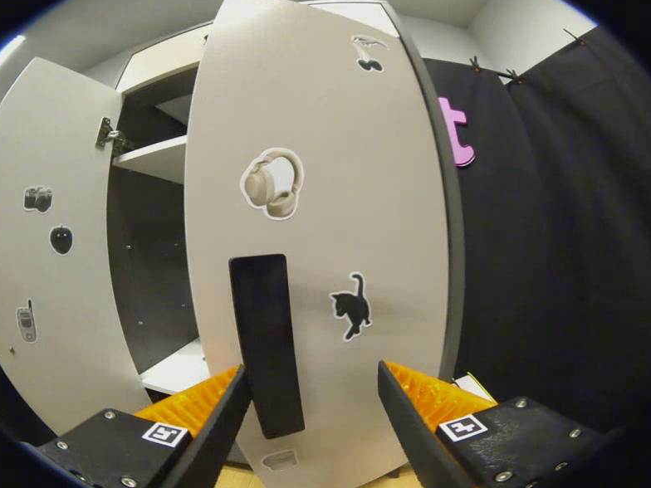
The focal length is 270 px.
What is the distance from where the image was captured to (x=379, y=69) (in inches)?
9.93

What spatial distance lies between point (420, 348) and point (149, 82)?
0.65m

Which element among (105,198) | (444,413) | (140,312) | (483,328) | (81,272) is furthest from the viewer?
(483,328)

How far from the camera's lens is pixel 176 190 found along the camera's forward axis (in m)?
0.56

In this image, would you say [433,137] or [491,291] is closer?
[433,137]

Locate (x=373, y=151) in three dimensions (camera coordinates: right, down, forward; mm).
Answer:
(49, -105, 249)

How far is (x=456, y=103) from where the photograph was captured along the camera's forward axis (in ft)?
2.40

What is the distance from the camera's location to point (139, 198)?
430mm

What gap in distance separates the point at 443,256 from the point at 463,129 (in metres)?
0.73

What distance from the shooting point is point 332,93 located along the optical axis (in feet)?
0.77

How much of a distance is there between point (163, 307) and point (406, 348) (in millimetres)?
491

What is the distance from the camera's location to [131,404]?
295 mm

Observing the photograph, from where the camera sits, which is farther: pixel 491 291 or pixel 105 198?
pixel 491 291

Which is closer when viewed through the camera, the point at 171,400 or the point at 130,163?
the point at 171,400

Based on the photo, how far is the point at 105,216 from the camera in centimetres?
32.8

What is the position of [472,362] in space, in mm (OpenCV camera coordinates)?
(493, 441, 699)

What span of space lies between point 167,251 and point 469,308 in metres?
0.85

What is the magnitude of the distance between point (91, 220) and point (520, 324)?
116.4 cm

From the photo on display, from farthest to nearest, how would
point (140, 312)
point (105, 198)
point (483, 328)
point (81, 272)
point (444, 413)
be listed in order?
point (483, 328), point (140, 312), point (105, 198), point (81, 272), point (444, 413)

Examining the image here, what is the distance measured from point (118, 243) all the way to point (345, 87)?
0.45 metres

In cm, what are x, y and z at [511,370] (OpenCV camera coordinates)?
(69.1, 52.1, 68.5)

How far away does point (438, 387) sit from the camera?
107mm

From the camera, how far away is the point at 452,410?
8.3 cm
